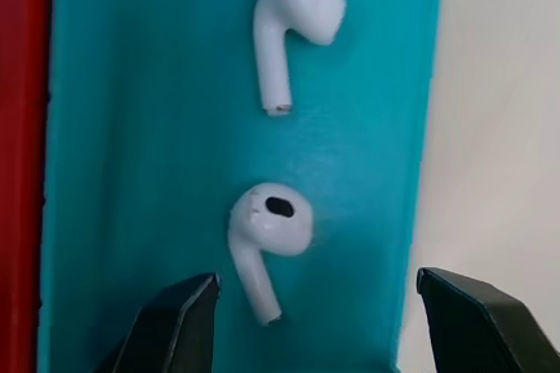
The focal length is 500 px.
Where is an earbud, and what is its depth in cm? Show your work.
Location: (260, 231)
Opposite edges: (244, 290), (287, 187)
Apparent size = √((287 - 244)² + (290 - 187)²) = 112 px
True size ≈ 2.7 cm
Depth = focal length × true size / apparent size = 500 × 2.7 / 112 = 12.1 cm
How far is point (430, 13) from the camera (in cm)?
12.8
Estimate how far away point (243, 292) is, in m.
0.12
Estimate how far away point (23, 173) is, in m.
0.09
